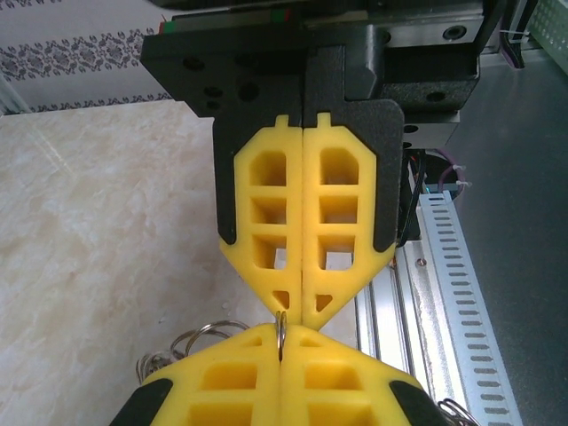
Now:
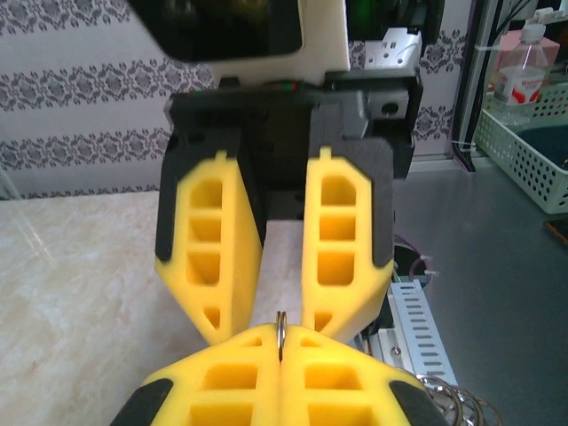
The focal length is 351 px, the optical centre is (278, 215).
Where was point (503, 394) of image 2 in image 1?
[527, 303]
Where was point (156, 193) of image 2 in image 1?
[169, 101]
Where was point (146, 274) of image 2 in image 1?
[167, 188]
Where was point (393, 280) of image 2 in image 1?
[421, 192]
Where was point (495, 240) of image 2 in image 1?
[537, 147]
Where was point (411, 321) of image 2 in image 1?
[438, 233]
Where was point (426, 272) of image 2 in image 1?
[458, 182]
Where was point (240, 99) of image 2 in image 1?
moved
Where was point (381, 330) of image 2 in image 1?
[407, 242]
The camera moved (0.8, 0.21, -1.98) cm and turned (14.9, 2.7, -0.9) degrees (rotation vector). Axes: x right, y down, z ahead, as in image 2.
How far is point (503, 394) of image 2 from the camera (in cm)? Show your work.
Match in image 1: (527, 303)
Lens distortion: small
Corrected for the turn = (527, 303) rotated by (-14.9, -2.7, 0.9) degrees = (526, 409)
Disparity in x = 526 − 503 = 23 px
Pixels from centre = 526 − 278 = 248 px
Depth = (focal length × move right − pixels from centre × move ahead) ÷ disparity = (351 × 0.8 − 248 × (-1.98)) ÷ 23 = (280.8 − (-491.04)) ÷ 23 = 771.84 ÷ 23 = 33.6 cm
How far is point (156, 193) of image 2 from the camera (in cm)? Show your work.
Match in image 1: (169, 101)
Lens distortion: small
Corrected for the turn = (169, 101) rotated by (-14.9, -2.7, 0.9) degrees = (157, 193)
Disparity in x = 157 − 156 = 1 px, too small to triangulate
Depth ≈ 71.6 cm
